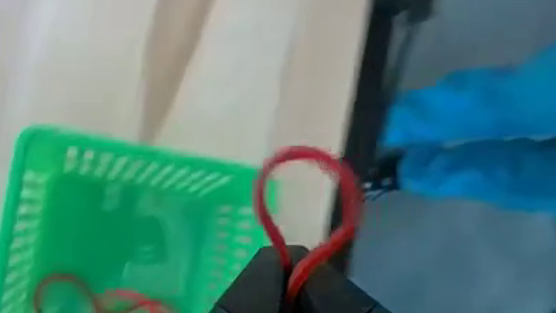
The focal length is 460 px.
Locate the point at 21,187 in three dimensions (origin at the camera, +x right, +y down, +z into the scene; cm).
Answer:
(-10.0, 1.2, 17.0)

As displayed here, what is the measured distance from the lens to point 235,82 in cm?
27.3

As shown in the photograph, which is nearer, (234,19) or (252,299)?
(252,299)

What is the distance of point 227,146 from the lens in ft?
0.878

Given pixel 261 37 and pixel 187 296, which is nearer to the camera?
pixel 187 296

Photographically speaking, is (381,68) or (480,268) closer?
(381,68)

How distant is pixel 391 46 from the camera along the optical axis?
0.317m

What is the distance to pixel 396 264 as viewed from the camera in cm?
132.7

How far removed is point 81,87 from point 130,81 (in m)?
0.026

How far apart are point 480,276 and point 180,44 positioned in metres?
1.454

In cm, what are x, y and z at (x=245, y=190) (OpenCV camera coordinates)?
(-1.6, 1.7, 22.5)

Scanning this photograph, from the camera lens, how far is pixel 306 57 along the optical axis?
0.295 meters

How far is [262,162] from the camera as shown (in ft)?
0.909

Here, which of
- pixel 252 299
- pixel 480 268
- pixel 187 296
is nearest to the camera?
pixel 252 299

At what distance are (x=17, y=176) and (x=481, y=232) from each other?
152.4cm

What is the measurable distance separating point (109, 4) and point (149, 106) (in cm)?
5.8

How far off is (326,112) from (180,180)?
0.113 metres

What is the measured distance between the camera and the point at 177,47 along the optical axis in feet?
0.852

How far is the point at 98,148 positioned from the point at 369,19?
0.685 feet

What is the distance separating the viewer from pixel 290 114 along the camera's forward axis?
287mm

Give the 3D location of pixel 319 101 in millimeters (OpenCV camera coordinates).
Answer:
(25, -34, 296)

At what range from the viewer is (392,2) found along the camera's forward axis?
31.8cm

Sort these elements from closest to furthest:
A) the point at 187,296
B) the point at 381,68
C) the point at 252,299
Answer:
the point at 252,299, the point at 187,296, the point at 381,68
